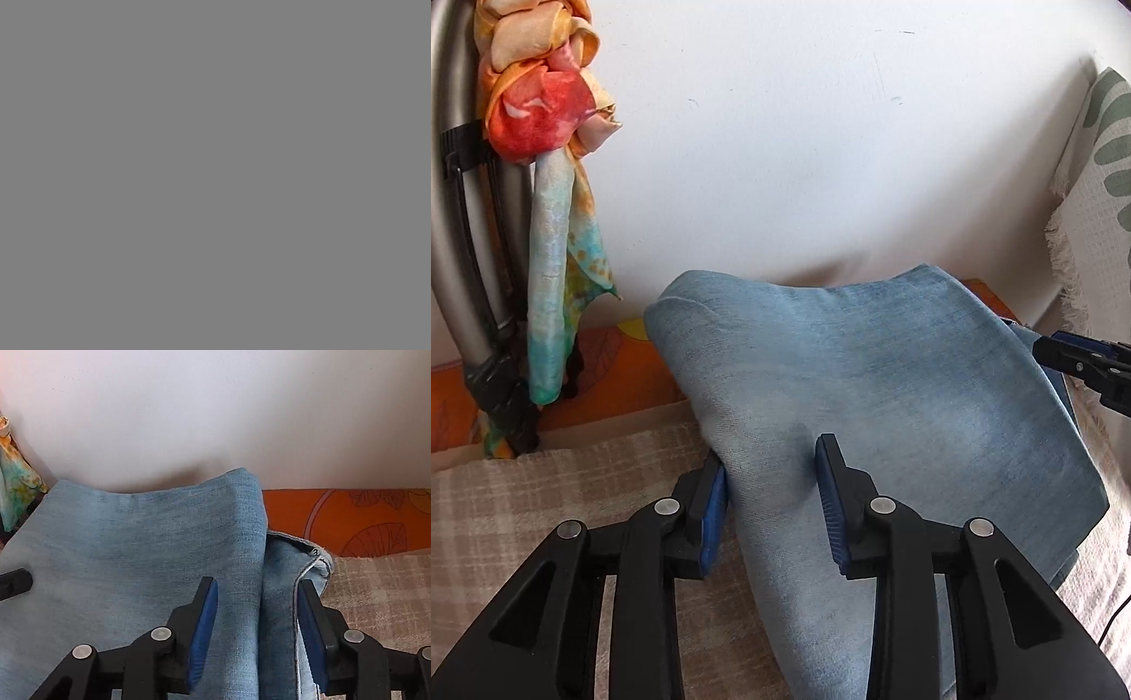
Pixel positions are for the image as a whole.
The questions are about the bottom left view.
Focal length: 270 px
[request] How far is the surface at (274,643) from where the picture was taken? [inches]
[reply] I'd estimate 5.2 inches.
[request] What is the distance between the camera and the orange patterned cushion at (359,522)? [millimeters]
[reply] The orange patterned cushion at (359,522) sits about 233 millimeters away.
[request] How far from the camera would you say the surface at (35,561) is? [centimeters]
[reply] 21.2 centimeters from the camera.
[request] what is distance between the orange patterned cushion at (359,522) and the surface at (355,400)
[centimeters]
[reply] 12.0 centimeters or so.
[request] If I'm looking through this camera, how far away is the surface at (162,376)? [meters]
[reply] That's 0.176 meters.
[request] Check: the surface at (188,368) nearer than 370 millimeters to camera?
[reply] Yes.
